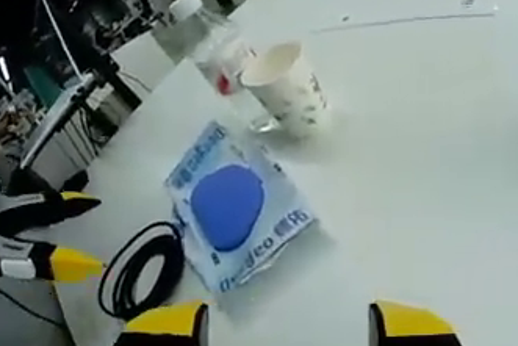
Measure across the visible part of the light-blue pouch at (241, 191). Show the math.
True size ≈ 11.8 cm
Opposite edges: (185, 246), (273, 161)
Size in pixels = √((273 − 185)² + (246 − 161)²) = 122 px
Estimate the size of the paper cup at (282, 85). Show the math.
True size ≈ 9.7 cm
Opposite edges: (265, 51), (307, 135)
Size in pixels = √((307 − 265)² + (135 − 51)²) = 94 px
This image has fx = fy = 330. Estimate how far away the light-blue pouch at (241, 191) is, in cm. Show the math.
Depth = focal length × true size ÷ size in pixels = 330 × 11.8 ÷ 122 = 31.9 cm
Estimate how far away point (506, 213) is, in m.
0.175
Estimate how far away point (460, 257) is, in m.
0.176
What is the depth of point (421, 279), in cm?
18.2
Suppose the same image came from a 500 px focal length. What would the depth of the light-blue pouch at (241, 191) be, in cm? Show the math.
Depth = focal length × true size ÷ size in pixels = 500 × 11.8 ÷ 122 = 48.4 cm
